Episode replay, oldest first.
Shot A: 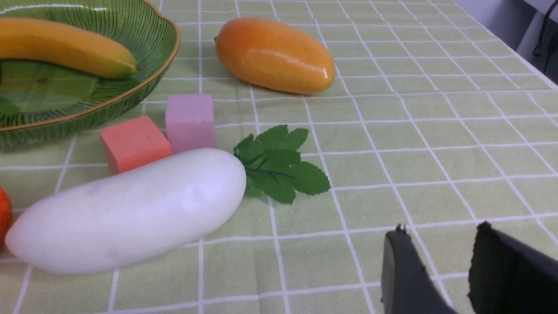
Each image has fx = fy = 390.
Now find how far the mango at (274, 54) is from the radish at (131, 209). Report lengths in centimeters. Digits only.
20.6
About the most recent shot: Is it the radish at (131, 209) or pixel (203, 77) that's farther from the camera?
pixel (203, 77)
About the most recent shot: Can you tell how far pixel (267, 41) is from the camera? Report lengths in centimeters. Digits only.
35.5
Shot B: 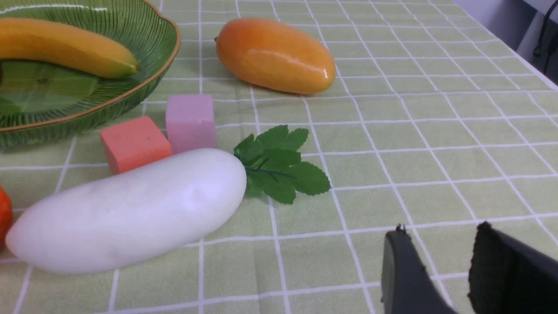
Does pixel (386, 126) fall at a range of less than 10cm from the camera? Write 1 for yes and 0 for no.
0
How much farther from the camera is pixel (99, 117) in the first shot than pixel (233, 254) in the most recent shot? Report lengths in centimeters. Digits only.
4.9
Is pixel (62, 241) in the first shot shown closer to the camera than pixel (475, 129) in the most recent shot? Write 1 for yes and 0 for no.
1
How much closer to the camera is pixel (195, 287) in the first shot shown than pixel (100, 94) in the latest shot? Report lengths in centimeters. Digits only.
12.7
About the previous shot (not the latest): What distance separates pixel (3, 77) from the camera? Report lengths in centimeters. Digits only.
36.4
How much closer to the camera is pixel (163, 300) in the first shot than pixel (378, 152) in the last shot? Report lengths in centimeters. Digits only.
10.9
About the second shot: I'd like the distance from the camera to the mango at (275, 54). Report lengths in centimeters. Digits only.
35.4
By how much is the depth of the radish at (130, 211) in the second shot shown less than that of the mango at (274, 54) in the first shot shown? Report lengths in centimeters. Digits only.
15.1
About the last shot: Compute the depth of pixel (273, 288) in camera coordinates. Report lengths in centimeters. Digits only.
23.3
